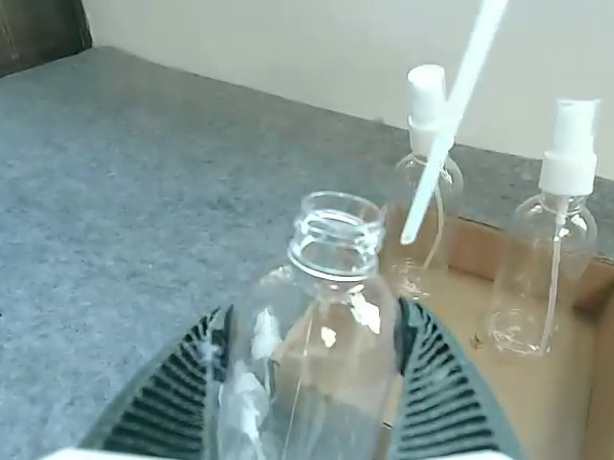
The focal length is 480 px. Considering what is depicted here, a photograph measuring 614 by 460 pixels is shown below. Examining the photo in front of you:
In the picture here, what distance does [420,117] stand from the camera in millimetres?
236

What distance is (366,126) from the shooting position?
0.505 meters

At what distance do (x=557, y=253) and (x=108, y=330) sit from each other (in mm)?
257

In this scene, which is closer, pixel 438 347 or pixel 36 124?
pixel 438 347

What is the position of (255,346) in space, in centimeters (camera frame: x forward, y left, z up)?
(10.7, 1.1, -2.5)

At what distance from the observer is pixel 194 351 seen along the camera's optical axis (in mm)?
99

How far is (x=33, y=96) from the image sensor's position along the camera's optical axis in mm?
585

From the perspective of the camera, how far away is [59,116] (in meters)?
0.538

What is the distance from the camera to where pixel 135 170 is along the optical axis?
44.7 cm

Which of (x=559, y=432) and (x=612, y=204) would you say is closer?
(x=559, y=432)

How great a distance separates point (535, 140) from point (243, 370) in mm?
410

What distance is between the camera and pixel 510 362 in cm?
27.3

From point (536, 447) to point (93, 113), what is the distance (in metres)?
0.519

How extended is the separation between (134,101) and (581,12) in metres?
0.455

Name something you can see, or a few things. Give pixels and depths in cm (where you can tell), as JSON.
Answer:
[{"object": "clear open bottle", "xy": [320, 340]}, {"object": "box", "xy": [611, 329], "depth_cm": 26.1}]

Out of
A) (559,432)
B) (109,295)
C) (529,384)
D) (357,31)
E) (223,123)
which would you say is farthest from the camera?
(223,123)

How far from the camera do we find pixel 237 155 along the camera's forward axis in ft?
1.523

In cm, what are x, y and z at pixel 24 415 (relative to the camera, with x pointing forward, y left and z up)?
(26.1, 14.6, -9.6)
